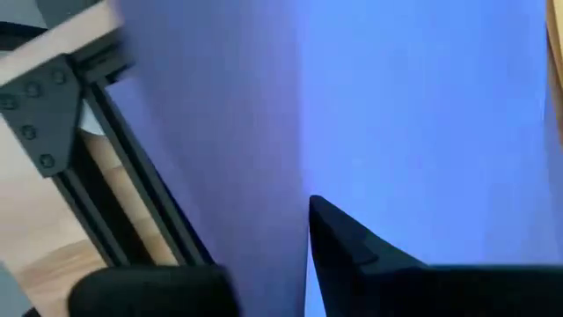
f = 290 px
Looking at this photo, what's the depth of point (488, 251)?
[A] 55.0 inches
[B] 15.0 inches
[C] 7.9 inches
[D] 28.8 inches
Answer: [C] 7.9 inches
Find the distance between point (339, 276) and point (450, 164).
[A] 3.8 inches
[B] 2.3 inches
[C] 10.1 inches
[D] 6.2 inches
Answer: [D] 6.2 inches
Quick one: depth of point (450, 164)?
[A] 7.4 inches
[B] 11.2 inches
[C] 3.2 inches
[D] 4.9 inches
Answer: [A] 7.4 inches
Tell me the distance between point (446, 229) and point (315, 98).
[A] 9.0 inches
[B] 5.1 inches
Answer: [B] 5.1 inches
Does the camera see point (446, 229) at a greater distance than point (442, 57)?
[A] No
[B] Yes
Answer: [B] Yes
